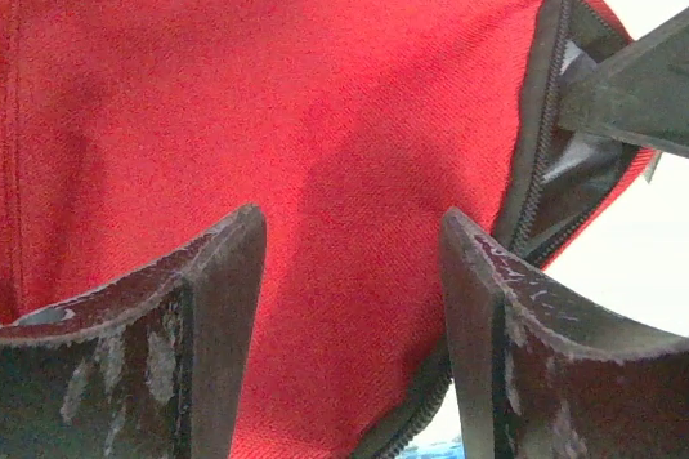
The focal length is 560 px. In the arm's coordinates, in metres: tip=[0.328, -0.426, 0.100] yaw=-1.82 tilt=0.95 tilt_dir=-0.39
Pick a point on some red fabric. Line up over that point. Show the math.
Red fabric: at (171, 30)
Going straight down, the gripper lands at: (336, 211)
Gap right in the image ≈ -0.056 m
Gap up in the image ≈ 0.060 m
Image right, in the arm's axes = (cos(yaw), sin(yaw)) = (cos(-1.82), sin(-1.82)) = (-0.247, -0.969)
Image up, in the arm's axes = (-sin(yaw), cos(yaw)) = (0.969, -0.247)
Move = gap right * image right + gap up * image up = -0.056 * (-0.247, -0.969) + 0.060 * (0.969, -0.247) = (0.072, 0.039) m
New position = tip + move = (0.328, -0.426) + (0.072, 0.039) = (0.400, -0.387) m
Length of the move = sqrt(0.072^2 + 0.039^2) = 0.082 m
Lined up to begin with (within 0.02 m)? 0.082 >= 0.02, so no
